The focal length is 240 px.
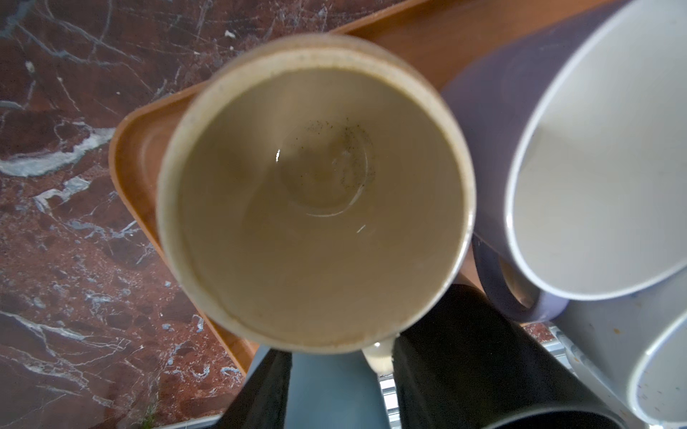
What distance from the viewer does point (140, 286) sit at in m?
0.171

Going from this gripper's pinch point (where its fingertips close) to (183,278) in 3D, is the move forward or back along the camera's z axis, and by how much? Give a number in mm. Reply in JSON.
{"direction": "back", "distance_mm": 28}

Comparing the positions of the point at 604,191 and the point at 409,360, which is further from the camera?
the point at 604,191

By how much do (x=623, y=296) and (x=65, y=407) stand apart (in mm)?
388

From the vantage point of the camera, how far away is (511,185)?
2.66 inches

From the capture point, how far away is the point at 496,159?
70 mm

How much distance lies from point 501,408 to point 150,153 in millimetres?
199

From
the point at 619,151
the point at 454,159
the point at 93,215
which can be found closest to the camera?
the point at 454,159

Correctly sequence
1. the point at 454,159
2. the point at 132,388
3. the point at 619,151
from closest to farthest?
the point at 454,159 → the point at 619,151 → the point at 132,388

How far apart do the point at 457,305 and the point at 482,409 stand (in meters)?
0.051

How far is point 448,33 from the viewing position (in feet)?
0.421

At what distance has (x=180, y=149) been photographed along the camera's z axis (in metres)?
0.055

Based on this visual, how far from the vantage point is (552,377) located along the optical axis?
9.1 centimetres

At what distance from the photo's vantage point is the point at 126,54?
0.406ft

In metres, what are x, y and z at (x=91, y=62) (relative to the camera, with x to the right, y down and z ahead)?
(-0.129, -0.073, 0.124)

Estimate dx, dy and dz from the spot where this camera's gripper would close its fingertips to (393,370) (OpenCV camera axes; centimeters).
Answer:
(2.1, 0.7, 0.1)

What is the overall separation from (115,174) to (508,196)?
0.592ft

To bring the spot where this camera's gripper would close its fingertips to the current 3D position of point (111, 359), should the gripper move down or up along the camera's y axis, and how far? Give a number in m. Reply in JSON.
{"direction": "down", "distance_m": 0.058}

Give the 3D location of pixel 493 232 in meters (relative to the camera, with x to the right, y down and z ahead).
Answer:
(0.050, 0.006, 0.080)

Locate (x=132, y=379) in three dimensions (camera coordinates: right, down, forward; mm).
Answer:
(-176, 129, 201)

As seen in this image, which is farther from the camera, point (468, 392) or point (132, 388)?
point (132, 388)

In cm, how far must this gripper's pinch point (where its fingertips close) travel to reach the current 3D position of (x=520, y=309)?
9.2

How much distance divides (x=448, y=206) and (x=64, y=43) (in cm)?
19.4

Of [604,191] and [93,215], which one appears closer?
[604,191]

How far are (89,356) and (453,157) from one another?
0.287 metres

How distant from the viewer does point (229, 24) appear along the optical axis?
0.402ft

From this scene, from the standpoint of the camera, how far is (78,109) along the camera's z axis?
13.1 centimetres
